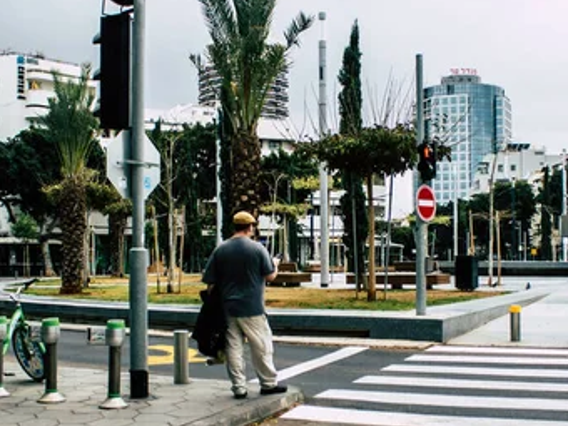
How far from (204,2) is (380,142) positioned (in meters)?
6.31

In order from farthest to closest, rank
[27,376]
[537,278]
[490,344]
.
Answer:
[537,278] > [490,344] > [27,376]

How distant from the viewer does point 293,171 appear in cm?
5906

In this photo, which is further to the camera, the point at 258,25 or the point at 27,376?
the point at 258,25

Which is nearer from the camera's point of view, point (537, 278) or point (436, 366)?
point (436, 366)

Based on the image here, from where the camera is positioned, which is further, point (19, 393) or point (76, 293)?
point (76, 293)

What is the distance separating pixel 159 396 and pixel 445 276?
21.7 metres

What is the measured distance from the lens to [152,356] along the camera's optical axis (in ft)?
39.4

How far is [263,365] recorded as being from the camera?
7.75 m

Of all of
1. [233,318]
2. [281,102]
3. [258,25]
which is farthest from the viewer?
[281,102]

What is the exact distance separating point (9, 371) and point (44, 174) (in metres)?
49.0

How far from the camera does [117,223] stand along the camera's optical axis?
135ft

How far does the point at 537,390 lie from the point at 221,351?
11.7ft

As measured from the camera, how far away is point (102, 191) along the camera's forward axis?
3169cm

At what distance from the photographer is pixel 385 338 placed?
13.6 meters

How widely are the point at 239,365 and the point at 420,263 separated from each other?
23.2 ft

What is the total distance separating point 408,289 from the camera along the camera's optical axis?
24.9 m

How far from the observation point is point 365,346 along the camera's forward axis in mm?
12787

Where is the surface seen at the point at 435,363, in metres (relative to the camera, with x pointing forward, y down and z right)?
(10.76, 2.10, 2.12)

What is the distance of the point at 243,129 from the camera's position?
19.4 metres

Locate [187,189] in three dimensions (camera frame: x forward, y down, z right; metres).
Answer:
(53.79, -1.58, -6.56)

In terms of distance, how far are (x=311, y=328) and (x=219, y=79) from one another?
882 centimetres

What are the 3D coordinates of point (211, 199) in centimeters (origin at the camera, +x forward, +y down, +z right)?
(6210, -104, -573)
